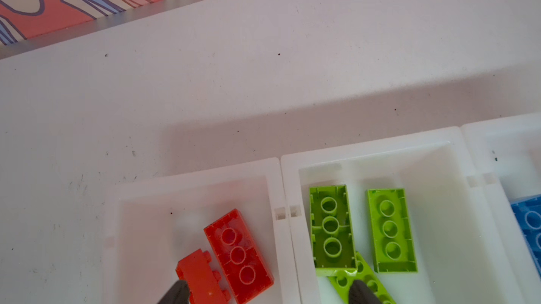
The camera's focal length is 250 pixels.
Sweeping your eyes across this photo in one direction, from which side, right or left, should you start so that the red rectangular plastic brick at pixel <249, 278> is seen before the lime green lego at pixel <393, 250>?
Left
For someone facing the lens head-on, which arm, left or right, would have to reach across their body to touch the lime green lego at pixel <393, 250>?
Right
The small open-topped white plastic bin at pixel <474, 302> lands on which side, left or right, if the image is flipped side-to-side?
Left
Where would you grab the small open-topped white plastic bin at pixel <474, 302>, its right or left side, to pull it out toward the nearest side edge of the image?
Right
